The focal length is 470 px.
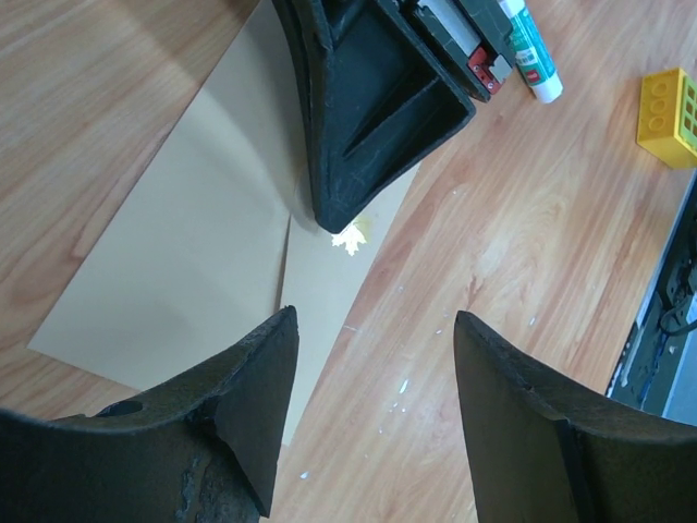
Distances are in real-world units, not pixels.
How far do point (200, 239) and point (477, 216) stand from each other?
0.560 feet

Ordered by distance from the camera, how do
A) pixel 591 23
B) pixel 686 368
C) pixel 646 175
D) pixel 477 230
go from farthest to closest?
1. pixel 686 368
2. pixel 646 175
3. pixel 591 23
4. pixel 477 230

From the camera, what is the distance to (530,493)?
0.240ft

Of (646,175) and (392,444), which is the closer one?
(392,444)

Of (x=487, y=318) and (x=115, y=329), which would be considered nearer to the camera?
(x=115, y=329)

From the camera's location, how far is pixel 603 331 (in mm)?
392

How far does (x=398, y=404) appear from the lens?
25.6 centimetres

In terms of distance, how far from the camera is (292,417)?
0.218 metres

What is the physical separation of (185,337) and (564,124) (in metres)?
0.304

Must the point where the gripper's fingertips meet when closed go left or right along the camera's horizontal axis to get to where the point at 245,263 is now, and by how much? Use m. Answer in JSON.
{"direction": "left", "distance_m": 0.052}

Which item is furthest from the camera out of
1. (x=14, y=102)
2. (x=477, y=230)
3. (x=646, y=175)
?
(x=646, y=175)

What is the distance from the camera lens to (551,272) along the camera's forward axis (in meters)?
0.341

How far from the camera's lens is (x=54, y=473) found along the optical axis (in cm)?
4.3

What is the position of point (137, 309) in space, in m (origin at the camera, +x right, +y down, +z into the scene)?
(-0.078, 0.018, 0.179)

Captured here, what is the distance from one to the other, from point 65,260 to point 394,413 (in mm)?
172

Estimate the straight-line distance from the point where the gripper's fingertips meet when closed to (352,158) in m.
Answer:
0.074

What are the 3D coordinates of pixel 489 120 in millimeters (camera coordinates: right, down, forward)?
(89, -89, 292)

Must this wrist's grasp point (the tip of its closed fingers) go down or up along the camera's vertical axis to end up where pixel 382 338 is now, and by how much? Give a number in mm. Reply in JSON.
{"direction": "down", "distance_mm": 22}

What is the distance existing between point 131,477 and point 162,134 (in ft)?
0.510

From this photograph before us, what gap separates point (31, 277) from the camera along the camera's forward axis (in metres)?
0.160

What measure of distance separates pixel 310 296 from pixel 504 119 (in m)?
0.180

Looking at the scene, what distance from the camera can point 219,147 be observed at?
0.194m

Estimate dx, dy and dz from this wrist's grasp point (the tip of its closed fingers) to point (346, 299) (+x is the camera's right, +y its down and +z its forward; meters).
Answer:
(-0.009, 0.000, 0.084)

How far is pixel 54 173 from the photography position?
163mm

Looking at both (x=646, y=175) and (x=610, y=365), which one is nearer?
(x=610, y=365)

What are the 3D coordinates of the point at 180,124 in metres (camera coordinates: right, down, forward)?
(-0.064, -0.052, 0.185)

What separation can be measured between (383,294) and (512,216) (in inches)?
4.76
